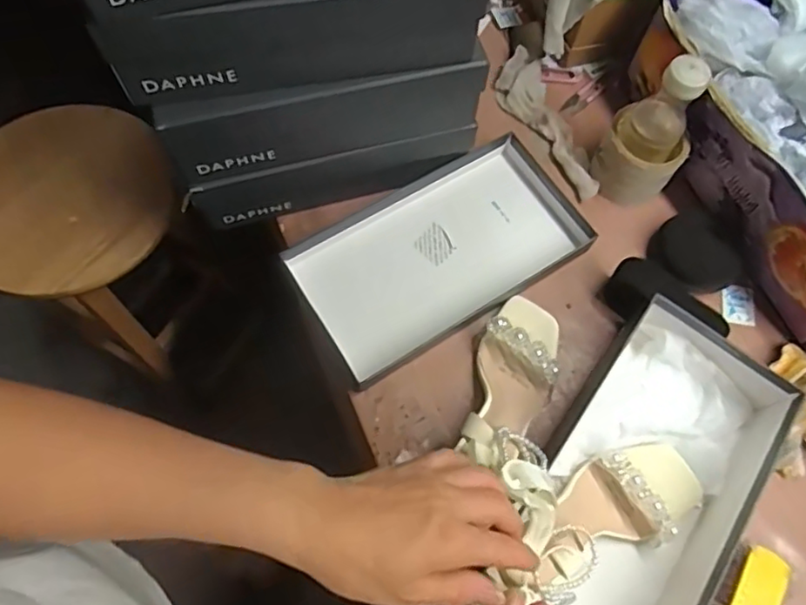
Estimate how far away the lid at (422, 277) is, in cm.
67.1
